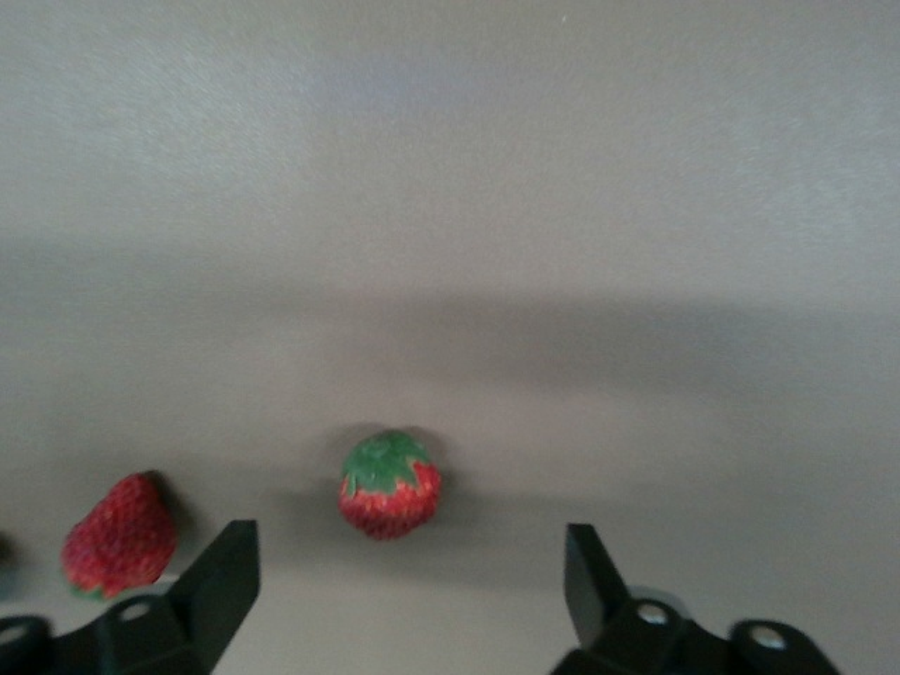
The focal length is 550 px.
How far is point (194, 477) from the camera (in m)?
0.189
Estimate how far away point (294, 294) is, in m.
0.176
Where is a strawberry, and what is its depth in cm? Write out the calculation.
Pixel: (391, 481)
Opposite edges: (343, 515), (428, 458)
Size in the image = sqrt((428 - 343)^2 + (515 - 458)^2) = 102 px
Physical size ≈ 3.2 cm
Distance from the camera = focal length * physical size / size in the image = 550 * 3.2 / 102 = 17.3 cm
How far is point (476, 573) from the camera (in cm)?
19.9
